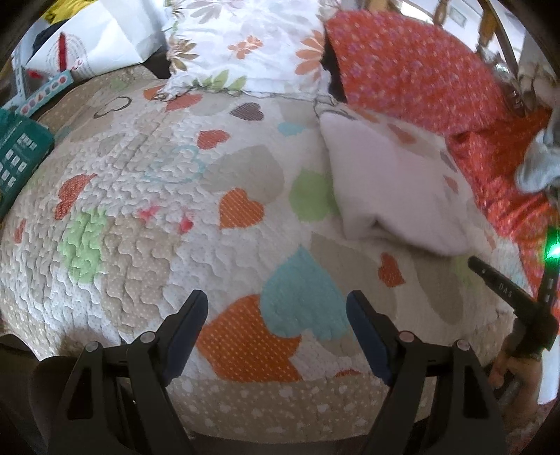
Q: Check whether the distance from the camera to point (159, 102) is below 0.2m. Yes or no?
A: no
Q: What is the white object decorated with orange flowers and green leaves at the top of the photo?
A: A pillow
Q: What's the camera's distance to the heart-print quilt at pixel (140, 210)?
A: 0.221m
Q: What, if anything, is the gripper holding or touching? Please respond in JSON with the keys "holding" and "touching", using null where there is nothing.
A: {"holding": null, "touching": null}
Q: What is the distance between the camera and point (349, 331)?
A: 0.184m
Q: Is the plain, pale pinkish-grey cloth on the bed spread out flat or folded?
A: The cloth is folded.
